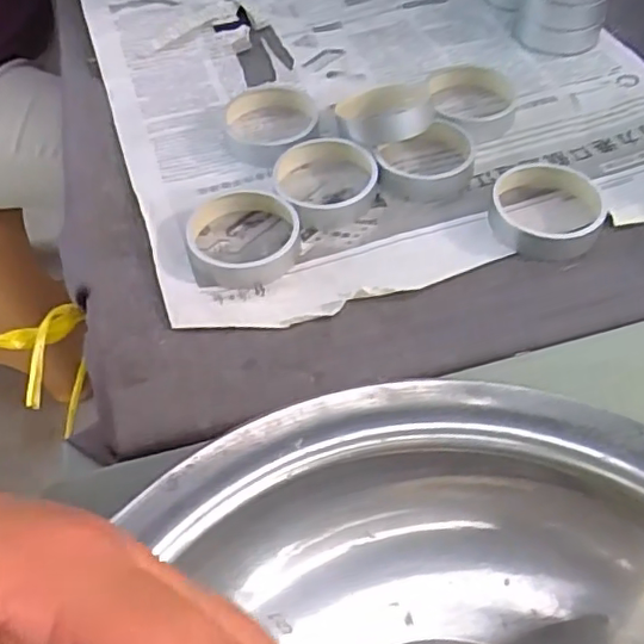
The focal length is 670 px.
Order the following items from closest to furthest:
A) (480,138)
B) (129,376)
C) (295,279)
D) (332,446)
1. (332,446)
2. (129,376)
3. (295,279)
4. (480,138)

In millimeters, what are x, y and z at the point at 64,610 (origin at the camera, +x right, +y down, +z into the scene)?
(-50, 55, 129)

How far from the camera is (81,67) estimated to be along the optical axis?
520 mm

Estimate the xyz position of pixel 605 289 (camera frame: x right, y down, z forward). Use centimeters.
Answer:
(15.8, -1.8, 37.3)

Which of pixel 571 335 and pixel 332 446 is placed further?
pixel 571 335

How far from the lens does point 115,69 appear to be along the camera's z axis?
501mm

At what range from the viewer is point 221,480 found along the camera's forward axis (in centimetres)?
25.4

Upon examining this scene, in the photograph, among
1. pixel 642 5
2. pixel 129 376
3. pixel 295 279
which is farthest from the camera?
pixel 642 5

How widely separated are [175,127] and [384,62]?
162 mm

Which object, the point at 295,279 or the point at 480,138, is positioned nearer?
the point at 295,279

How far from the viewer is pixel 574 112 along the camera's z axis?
458 mm

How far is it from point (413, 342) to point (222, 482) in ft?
0.468

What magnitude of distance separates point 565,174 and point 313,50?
22.3 cm

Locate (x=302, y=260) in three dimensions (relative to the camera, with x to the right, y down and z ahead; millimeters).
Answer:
(-12, -36, 393)

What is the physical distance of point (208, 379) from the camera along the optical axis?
35.0 centimetres

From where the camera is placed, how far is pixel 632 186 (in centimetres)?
41.2

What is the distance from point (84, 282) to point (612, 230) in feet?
1.024

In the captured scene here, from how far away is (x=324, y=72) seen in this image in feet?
1.633

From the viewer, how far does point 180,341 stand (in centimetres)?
36.3

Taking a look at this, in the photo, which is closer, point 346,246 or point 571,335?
point 571,335

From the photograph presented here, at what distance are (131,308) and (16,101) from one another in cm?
44.8

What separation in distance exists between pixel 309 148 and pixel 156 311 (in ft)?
0.484

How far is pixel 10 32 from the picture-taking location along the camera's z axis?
0.707 meters
